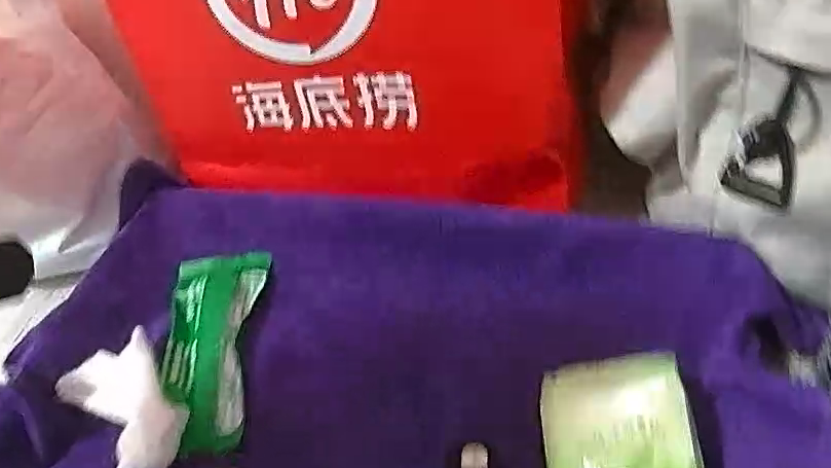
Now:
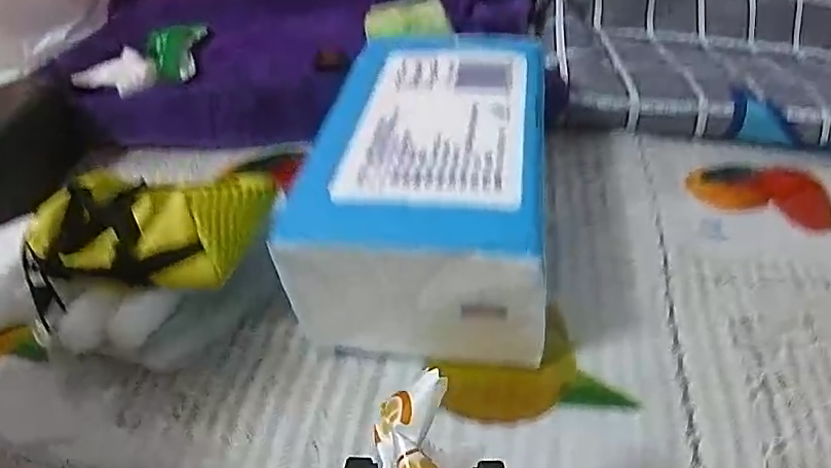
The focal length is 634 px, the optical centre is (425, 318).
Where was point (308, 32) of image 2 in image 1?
[437, 345]
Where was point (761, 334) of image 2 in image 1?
out of view
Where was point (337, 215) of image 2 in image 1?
out of view
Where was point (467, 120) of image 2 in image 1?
out of view
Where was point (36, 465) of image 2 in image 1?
out of view
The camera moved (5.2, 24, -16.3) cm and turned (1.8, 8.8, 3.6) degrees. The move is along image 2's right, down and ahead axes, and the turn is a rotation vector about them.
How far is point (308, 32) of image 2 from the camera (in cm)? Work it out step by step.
In image 1: (437, 345)
Lens distortion: too large to triangulate
Depth: about 44.9 cm
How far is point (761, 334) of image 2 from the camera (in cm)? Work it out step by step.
In image 1: out of view, so can't triangulate
Depth: about 22.5 cm
